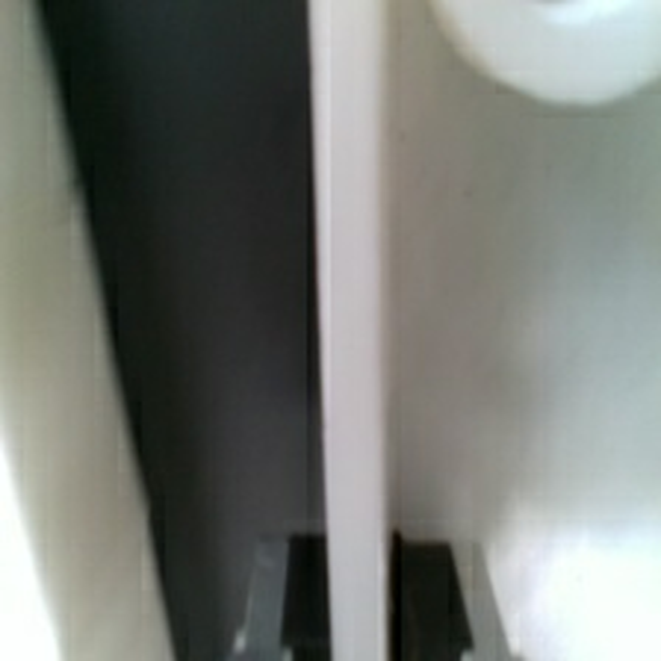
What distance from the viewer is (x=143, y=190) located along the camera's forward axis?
10.2 centimetres

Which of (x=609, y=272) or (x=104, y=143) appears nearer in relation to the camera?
(x=609, y=272)

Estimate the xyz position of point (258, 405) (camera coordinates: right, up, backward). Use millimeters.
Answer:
(-17, -10, -106)

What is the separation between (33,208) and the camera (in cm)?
9.4

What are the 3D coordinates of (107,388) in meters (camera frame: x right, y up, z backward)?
(-0.053, -0.008, -0.109)

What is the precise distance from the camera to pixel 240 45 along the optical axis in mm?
92

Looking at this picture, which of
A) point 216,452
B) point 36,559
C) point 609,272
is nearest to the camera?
point 609,272

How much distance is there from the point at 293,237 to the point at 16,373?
5.4 cm

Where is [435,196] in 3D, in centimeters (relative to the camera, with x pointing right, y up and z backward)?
(1.5, 1.1, -7.1)

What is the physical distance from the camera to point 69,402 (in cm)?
9.9

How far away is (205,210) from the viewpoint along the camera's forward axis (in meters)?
0.10

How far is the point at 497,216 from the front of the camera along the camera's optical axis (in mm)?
71

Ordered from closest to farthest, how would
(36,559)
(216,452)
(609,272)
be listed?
(609,272) → (36,559) → (216,452)

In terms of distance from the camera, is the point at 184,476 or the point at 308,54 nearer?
the point at 308,54

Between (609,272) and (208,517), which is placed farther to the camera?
(208,517)

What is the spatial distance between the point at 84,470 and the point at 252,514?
1.45 inches

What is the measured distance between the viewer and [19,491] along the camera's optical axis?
87 millimetres

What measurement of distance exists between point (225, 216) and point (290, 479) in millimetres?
36

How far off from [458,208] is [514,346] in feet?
0.05

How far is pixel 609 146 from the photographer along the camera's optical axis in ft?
0.22

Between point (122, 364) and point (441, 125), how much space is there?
0.267 feet

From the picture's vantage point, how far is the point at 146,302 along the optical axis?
10.7cm

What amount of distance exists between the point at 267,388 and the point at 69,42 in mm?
59
